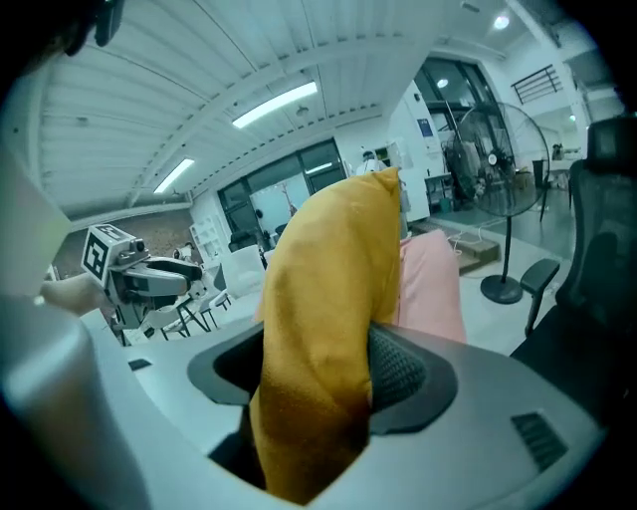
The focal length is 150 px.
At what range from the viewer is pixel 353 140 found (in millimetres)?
2756

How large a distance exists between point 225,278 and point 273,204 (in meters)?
2.85

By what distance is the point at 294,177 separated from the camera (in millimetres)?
3488

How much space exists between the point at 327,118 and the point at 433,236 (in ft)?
12.05

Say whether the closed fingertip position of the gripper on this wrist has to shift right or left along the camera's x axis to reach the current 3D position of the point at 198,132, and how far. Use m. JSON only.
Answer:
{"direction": "left", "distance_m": 1.864}

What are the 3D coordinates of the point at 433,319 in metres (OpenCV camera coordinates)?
(0.224, 0.134, 0.238)

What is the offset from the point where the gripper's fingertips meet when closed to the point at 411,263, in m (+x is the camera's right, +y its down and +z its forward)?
(0.232, -0.022, 0.226)

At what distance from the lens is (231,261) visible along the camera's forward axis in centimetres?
135.7

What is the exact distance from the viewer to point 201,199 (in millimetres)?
3533

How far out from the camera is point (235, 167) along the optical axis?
3231mm

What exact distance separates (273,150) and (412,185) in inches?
121.96

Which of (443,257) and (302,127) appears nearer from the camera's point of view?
(443,257)

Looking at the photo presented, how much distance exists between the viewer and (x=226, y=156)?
2.74 m

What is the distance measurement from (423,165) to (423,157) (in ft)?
0.62

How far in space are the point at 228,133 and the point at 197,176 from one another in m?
1.67

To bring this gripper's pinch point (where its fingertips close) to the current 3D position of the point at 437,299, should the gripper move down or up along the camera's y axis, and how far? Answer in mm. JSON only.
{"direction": "down", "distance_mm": 43}

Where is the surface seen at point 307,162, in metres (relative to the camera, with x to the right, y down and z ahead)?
(-0.287, -2.111, 3.314)

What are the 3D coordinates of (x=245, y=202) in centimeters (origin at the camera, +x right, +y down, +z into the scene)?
(-201.6, -131.7, 378.7)

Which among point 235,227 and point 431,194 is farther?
point 235,227

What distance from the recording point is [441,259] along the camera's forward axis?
267mm

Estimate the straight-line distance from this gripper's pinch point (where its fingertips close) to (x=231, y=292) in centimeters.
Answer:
155.5

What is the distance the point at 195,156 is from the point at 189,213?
86.74 inches

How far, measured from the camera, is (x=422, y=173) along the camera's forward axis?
2.46 metres

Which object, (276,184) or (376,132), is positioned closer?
(376,132)

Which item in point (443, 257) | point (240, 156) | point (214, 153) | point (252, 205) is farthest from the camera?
point (252, 205)

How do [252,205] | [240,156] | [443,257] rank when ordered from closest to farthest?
[443,257] < [240,156] < [252,205]

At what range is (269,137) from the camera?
2.73 m
